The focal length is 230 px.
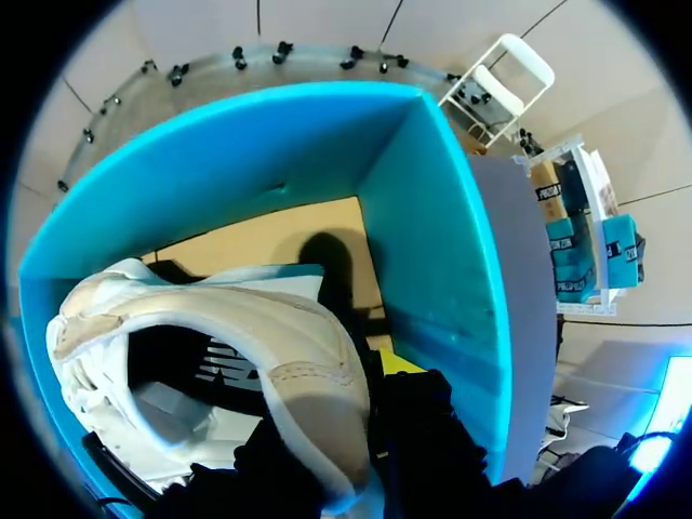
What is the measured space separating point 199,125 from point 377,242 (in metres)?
0.152

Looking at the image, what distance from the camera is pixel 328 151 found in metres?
0.118

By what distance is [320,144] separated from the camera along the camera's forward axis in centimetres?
10.8

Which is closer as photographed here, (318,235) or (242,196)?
(242,196)

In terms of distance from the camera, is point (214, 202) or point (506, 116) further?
point (506, 116)

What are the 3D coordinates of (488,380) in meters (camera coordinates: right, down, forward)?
(0.060, 0.054, 0.086)

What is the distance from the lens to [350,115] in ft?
0.291

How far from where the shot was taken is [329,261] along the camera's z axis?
7.87 inches

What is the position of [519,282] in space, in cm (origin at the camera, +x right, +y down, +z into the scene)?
(22.6, 2.4, 26.8)

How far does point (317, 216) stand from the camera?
0.200 metres

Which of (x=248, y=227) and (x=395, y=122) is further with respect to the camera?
(x=248, y=227)

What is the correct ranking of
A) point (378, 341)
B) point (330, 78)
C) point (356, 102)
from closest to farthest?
1. point (356, 102)
2. point (378, 341)
3. point (330, 78)

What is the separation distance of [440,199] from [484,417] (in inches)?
4.56

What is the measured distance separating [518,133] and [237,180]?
2400mm

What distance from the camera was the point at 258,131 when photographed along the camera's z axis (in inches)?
3.18

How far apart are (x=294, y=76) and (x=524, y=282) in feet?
5.146

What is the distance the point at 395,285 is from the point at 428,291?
4.7cm

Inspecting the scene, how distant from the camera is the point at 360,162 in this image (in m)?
0.143

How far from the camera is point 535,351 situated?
0.271 m

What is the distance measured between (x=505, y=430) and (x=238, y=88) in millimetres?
1672

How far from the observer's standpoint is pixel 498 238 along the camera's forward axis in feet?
0.864

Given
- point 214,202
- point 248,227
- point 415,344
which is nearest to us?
point 214,202

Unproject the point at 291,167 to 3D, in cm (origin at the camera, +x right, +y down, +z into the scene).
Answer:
(-4.2, -6.0, 12.3)
